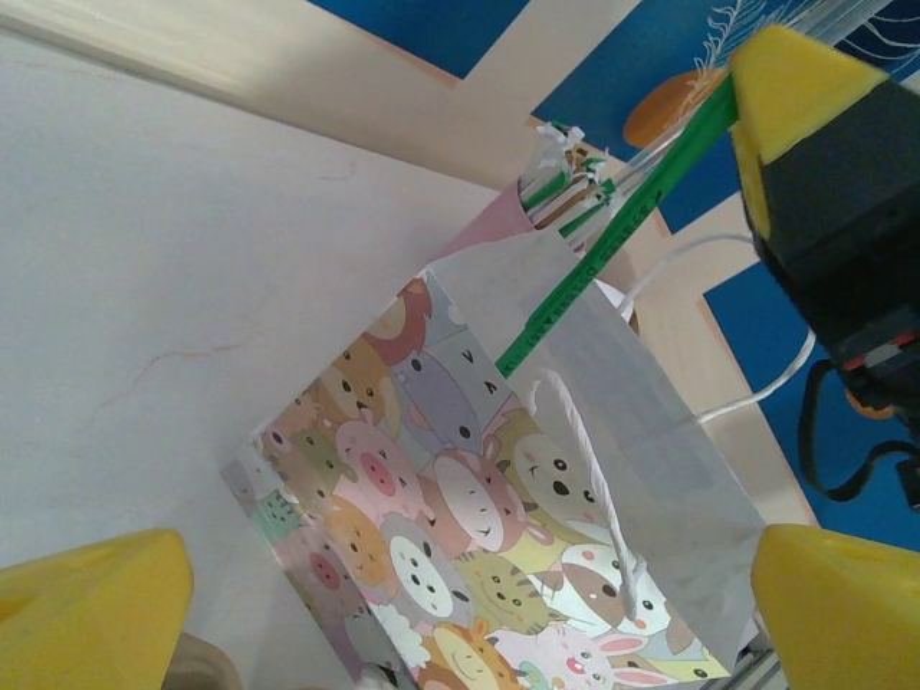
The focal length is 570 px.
[request] Q: in the tool frame, how should the end effector translate to align with the green straw located at <716, 114>?
[reply] 0.079 m to the right and 0.061 m up.
[request] Left of the end effector or right of it, where's the bag located at <439, 535>?
[reply] Going by the photo, left.
[request] how far do I still have to push forward to be even with the bag located at <439, 535>
[reply] About 0.152 m along the axis.
